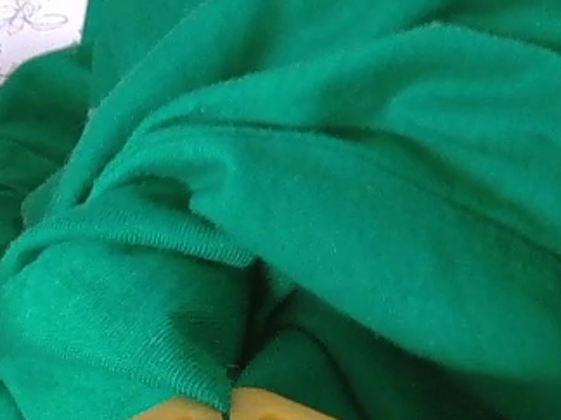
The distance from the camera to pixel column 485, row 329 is 10.7 centimetres.
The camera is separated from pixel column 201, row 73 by 13.3 centimetres.
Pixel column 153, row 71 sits 13.2 centimetres from the camera.
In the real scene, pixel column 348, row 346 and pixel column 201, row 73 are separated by 5.9 centimetres, point to point.
